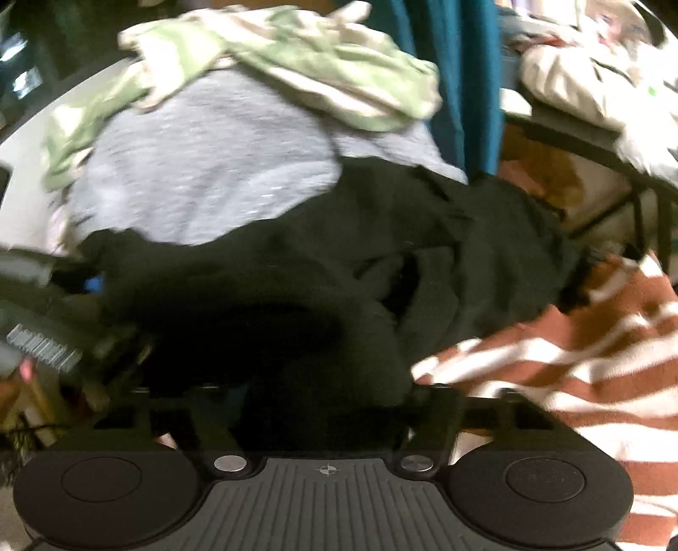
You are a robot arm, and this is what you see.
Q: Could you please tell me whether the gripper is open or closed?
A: The gripper is open.
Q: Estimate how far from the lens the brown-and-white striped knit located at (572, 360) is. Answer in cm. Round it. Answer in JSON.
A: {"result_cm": 14}
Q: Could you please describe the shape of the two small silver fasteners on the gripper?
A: The silver fasteners look round.
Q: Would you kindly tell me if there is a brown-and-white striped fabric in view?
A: Yes, there is.
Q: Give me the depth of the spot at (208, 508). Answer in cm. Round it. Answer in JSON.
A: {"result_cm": 4}
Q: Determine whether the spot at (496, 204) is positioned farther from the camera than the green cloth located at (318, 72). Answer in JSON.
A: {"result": true}
